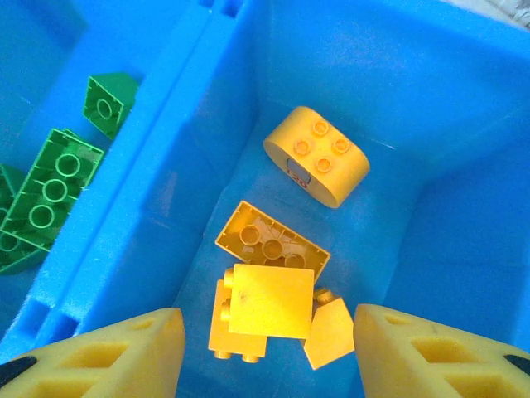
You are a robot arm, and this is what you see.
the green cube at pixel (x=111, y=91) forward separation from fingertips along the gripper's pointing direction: 14.7 cm
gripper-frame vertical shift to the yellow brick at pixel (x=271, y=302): 3.6 cm down
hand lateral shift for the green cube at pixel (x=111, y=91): 10.0 cm to the left
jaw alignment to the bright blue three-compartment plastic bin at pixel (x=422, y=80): 7.7 cm to the right; 5.7 cm up
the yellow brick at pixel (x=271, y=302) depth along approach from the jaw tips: 4.6 cm
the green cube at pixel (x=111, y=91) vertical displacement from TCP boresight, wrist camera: 4.7 cm up
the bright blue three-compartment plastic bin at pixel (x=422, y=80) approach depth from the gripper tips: 10.0 cm
